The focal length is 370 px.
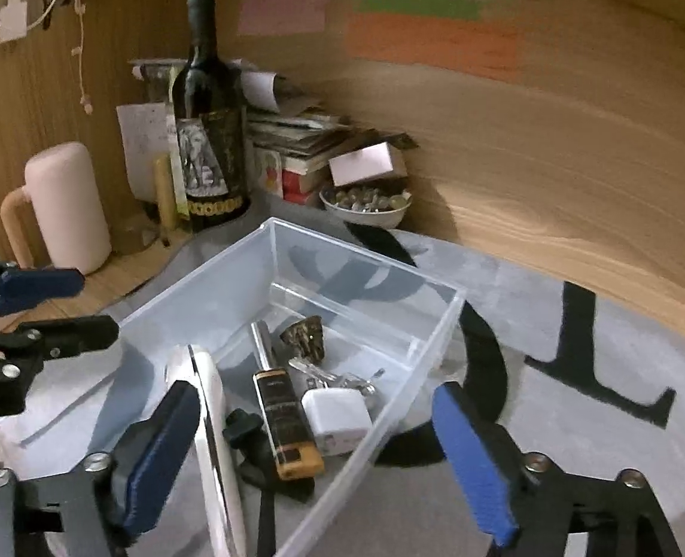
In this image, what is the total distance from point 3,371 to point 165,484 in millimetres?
81

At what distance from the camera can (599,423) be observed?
0.741 feet

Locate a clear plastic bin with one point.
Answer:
(205, 281)

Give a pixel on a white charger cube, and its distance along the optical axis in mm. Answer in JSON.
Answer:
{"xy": [337, 419], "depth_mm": 195}

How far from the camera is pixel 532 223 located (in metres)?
0.405

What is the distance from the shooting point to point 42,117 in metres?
0.302

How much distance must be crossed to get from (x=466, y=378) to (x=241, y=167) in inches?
11.96

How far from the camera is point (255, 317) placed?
306 millimetres

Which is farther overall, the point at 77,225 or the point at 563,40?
the point at 77,225

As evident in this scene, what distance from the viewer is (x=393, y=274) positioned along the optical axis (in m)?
0.253

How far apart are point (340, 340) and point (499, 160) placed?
282 mm

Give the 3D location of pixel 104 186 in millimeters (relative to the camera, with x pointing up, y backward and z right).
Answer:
(133, -426, -326)

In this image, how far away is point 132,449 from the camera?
69mm

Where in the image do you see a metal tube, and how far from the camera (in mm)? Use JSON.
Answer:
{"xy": [262, 341], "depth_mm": 263}

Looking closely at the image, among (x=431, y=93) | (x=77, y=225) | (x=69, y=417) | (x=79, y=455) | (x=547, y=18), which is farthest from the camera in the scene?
(x=431, y=93)

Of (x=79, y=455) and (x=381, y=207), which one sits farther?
(x=381, y=207)

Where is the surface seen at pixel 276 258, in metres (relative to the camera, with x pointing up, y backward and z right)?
(0.017, -0.309, -0.055)

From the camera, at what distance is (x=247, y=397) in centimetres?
24.3

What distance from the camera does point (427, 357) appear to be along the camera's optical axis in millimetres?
197

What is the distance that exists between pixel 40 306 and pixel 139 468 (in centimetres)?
39.0
